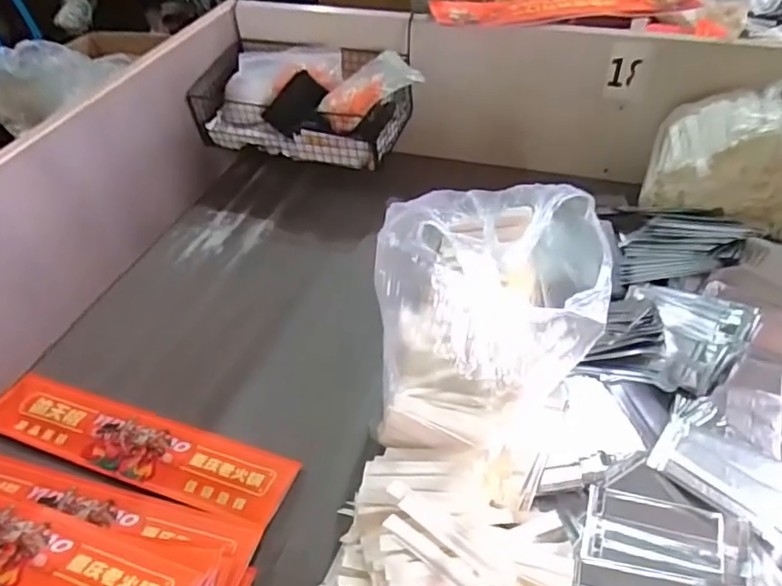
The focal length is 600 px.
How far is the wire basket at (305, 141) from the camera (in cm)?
83.3
